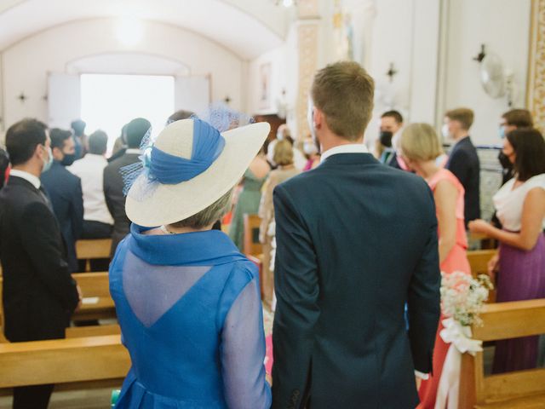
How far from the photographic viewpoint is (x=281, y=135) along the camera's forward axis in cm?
919

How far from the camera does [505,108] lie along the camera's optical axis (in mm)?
6555

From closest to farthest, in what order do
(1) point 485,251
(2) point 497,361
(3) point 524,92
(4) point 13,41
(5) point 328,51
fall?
(2) point 497,361
(1) point 485,251
(3) point 524,92
(5) point 328,51
(4) point 13,41

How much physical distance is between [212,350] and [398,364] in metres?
0.74

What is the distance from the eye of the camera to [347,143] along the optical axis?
1.92 metres

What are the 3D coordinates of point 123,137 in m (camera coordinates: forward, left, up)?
(4.77, 1.19, 0.54)

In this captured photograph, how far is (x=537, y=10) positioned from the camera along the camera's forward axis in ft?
19.4

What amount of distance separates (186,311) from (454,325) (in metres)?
1.63

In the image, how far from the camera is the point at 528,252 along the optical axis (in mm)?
3547

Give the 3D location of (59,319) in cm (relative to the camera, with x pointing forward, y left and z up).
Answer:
(289, 104, -56)

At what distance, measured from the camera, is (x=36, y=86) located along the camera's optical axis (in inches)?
631

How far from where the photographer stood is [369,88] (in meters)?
1.93

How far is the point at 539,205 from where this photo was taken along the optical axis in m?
3.31

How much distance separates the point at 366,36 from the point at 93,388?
803 centimetres

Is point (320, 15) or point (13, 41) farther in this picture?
point (13, 41)

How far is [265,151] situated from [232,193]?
6.02 m

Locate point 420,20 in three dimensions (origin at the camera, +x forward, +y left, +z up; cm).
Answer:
(805, -200, 248)

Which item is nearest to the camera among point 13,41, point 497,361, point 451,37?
point 497,361

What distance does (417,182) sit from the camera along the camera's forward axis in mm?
1982

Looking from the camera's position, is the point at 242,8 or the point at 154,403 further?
the point at 242,8

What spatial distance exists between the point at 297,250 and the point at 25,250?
1.54 m

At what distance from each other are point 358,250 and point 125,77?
16385mm
